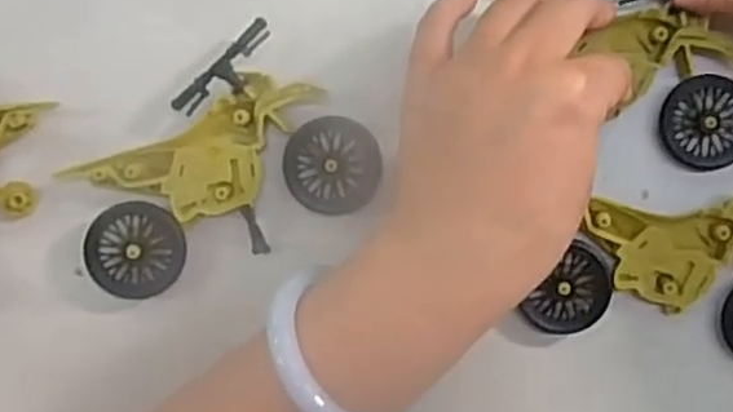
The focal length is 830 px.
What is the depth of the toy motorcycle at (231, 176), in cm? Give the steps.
Opposite edges: (90, 277), (324, 94)
Real size ~ 11.9 cm
Size in pixels = sqrt((324 - 90)**2 + (277 - 94)**2) = 297 px
Depth = focal length * real size / size in pixels = 830 * 11.9 / 297 = 33.3 cm
